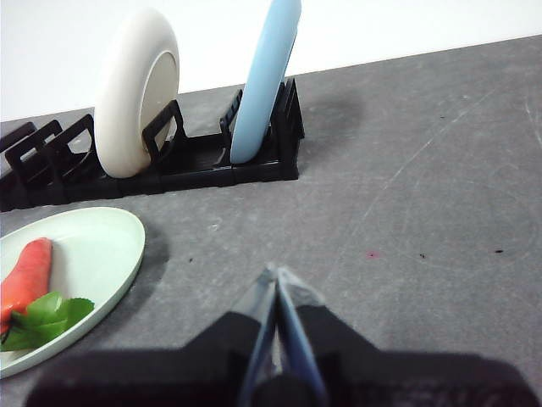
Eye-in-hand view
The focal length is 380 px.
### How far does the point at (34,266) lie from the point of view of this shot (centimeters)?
~34 cm

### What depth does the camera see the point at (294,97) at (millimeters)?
~457 mm

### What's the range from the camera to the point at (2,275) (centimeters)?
~38 cm

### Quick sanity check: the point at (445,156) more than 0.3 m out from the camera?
yep

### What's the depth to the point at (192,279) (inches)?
~13 in

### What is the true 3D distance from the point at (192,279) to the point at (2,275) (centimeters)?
~21 cm

